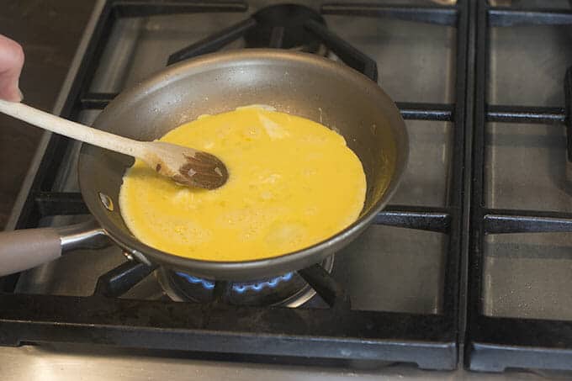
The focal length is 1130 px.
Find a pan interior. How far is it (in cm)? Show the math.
Location: (235, 91)
Opposite edges: (82, 149), (389, 101)
Span in pixels = √((389 − 82)² + (149 − 101)²) = 311 px
Actual span ≈ 25.7 cm
Depth = focal length × actual span / span in pixels = 1130 × 25.7 / 311 = 93.4 cm
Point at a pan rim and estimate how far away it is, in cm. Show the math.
Location: (272, 261)
Opposite edges: (106, 233), (399, 117)
Span in pixels = √((399 − 106)² + (233 − 117)²) = 315 px
Actual span ≈ 21.6 cm
Depth = focal length × actual span / span in pixels = 1130 × 21.6 / 315 = 77.5 cm
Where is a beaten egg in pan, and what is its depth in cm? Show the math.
Location: (256, 192)
Opposite edges: (121, 212), (362, 168)
Span in pixels = √((362 − 121)² + (212 − 168)²) = 245 px
Actual span ≈ 19.2 cm
Depth = focal length × actual span / span in pixels = 1130 × 19.2 / 245 = 88.6 cm
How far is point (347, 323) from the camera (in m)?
0.792
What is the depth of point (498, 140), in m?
0.975
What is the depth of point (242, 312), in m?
0.802
